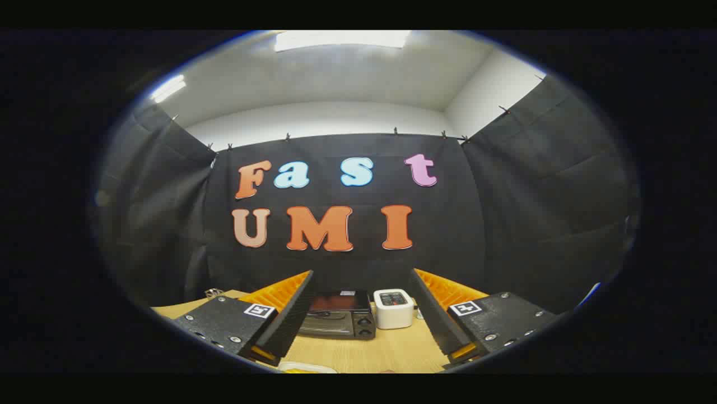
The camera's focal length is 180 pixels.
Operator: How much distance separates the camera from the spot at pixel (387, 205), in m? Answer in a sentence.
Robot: From the viewpoint of this photo, the spot at pixel (387, 205) is 1.035 metres away.
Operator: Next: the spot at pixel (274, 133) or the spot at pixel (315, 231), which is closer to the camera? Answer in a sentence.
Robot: Comparing the spot at pixel (274, 133) and the spot at pixel (315, 231), the smaller distance from the camera belongs to the spot at pixel (315, 231).
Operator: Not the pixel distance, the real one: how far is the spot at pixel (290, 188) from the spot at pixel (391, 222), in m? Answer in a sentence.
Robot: The estimated distance from the spot at pixel (391, 222) to the spot at pixel (290, 188) is 0.640 metres.
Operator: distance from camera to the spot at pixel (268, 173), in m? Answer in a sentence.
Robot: The camera sees the spot at pixel (268, 173) at a depth of 1.068 metres.
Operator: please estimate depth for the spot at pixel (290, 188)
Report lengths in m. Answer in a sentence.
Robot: Relative to the camera, the spot at pixel (290, 188) sits at a depth of 1.045 metres.
